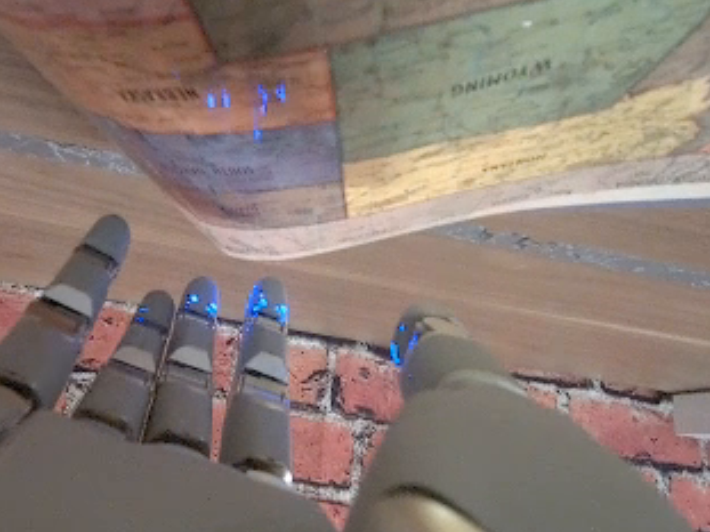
Let me know the depth of the point at <446, 302>.
=> 41.8 cm or so.
Give the depth of the point at <355, 382> relative to the camera.
=> That's 53.9 cm.
Of the point at <644, 254> and the point at <690, 514>, which sits deeper in the scene?
=> The farther one is the point at <690, 514>.
